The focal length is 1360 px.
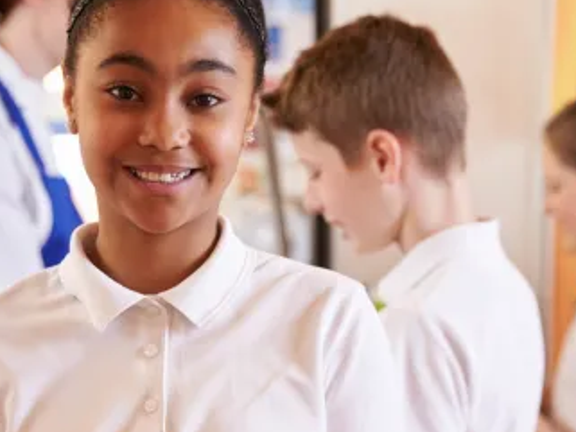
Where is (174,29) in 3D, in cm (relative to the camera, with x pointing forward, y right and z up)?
(99, -8, 13)

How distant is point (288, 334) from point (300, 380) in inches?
1.6

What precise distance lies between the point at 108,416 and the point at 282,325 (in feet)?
0.49

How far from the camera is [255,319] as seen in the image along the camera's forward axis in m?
1.04

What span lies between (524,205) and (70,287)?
243 centimetres

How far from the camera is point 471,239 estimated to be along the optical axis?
1.50 meters

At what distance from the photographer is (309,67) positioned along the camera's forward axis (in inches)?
61.6

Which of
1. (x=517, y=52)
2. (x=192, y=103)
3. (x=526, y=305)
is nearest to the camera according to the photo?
(x=192, y=103)

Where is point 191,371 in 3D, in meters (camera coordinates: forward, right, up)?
(1.01, -0.07, -0.12)

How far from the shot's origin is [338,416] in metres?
1.02

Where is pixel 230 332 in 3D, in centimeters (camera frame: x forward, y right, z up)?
(103, -4, -9)

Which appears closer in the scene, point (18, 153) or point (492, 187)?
point (18, 153)

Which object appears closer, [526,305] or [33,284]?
[33,284]

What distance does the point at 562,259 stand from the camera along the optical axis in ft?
10.8

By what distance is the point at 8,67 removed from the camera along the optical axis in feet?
6.72

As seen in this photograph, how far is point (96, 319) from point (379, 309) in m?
0.48

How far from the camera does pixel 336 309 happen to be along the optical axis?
3.42ft

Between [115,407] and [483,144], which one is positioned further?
[483,144]

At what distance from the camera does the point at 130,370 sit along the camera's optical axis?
1018 millimetres

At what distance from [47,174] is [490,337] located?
0.87 m

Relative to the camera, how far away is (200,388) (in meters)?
1.01

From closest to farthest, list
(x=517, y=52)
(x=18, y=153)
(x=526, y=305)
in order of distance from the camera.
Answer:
1. (x=526, y=305)
2. (x=18, y=153)
3. (x=517, y=52)

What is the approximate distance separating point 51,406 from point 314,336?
0.67 ft
